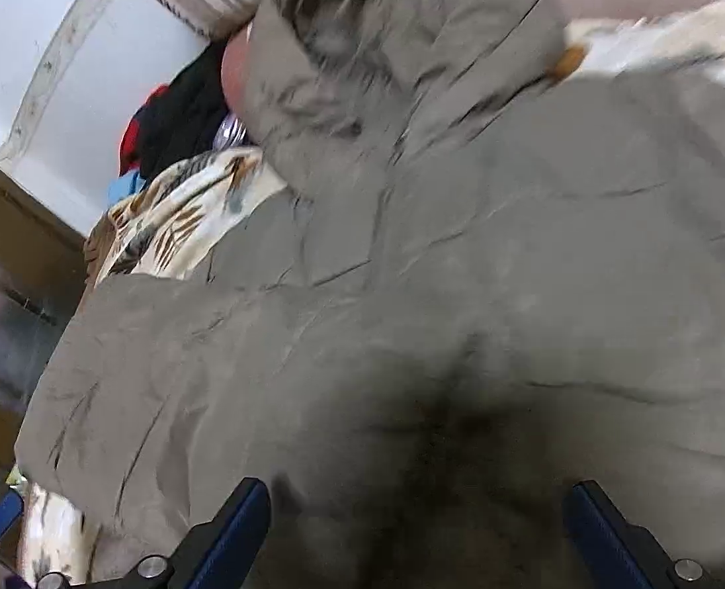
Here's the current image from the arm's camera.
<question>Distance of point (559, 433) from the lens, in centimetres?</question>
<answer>11.6 cm</answer>
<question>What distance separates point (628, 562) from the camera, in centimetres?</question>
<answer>5.6 cm</answer>
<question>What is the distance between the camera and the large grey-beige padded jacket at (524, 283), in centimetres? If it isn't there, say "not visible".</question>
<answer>15.8 cm</answer>
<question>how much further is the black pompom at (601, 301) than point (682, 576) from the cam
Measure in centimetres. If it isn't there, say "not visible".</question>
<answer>not visible</answer>
